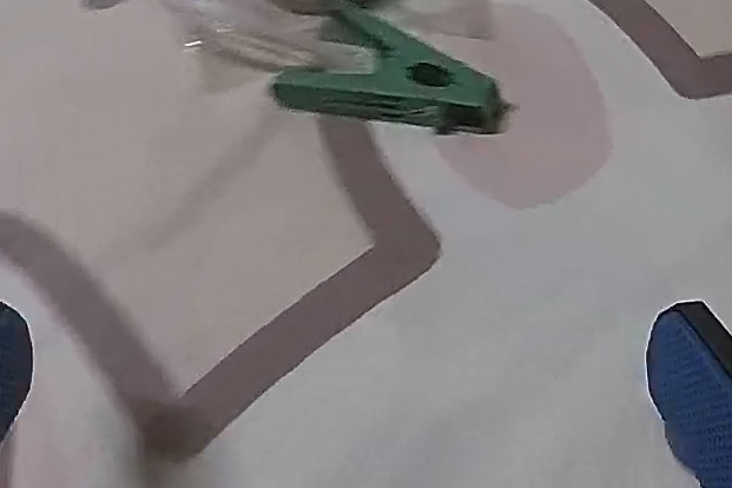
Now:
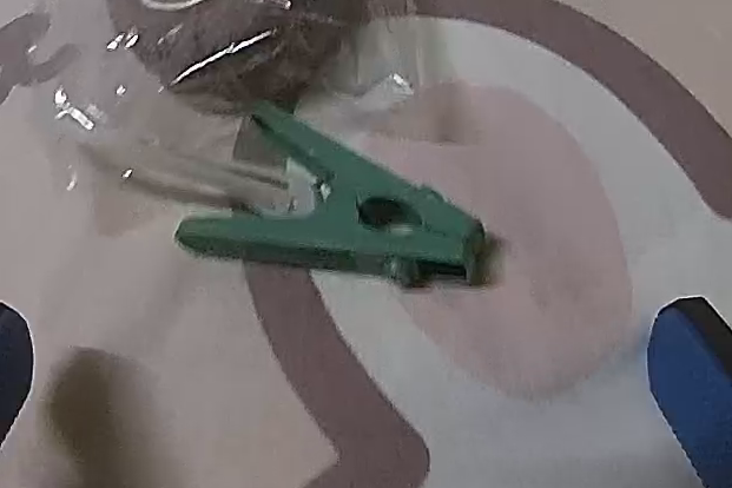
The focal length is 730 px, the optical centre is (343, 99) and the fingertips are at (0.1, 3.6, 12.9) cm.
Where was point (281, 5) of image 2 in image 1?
out of view
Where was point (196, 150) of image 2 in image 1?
[288, 35]
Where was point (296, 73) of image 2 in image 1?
out of view
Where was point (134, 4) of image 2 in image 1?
out of view
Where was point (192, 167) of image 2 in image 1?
[283, 48]
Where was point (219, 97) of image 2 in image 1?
out of view
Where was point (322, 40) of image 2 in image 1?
out of view
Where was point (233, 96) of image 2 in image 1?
out of view
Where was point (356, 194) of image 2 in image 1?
[408, 61]
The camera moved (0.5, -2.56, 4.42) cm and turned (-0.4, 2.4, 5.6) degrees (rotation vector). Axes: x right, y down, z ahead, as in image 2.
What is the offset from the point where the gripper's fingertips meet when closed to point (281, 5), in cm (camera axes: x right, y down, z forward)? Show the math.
Same point in image 1: out of view, so can't triangulate
Estimated depth: about 13.5 cm
Right of the camera = (x - centre x) * depth / focal length = (281 - 343) * 13.5 / 730 = -1.1 cm
Down from the camera = (y - centre y) * depth / focal length = (5 - 99) * 13.5 / 730 = -1.7 cm
From the fingertips = (right, down, depth) - fingertips = (-1.1, -1.7, 13.5) - (0.1, 3.6, 12.9) = (-1.2, -5.3, 0.6) cm
If I closed now, would that point be between the fingertips? no
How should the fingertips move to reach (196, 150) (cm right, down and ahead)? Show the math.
Same point in image 1: (288, 35)
Lens distortion: small
Corrected for the turn = (288, 35) rotated by (0.4, -2.4, -5.6) degrees = (251, 37)
Disparity in y = 37 - 150 = -113 px
Pixels from centre = 37 - 99 = -62 px
Depth = (focal length * move down - pixels from centre * move ahead) / disparity = (730 * (-2.56) - (-62) * 4.42) / (-113) = (-1868.8 - (-274.04)) / (-113) = -1594.76 / (-113) = 14.1 cm
Right of the camera = (x - centre x) * depth / focal length = (196 - 343) * 14.1 / 730 = -2.8 cm
Down from the camera = (y - centre y) * depth / focal length = (150 - 99) * 14.1 / 730 = 1.0 cm
From the fingertips = (right, down, depth) - fingertips = (-2.8, 1.0, 14.1) - (0.1, 3.6, 12.9) = (-2.9, -2.6, 1.2) cm
If I closed now, would that point be between the fingertips? no
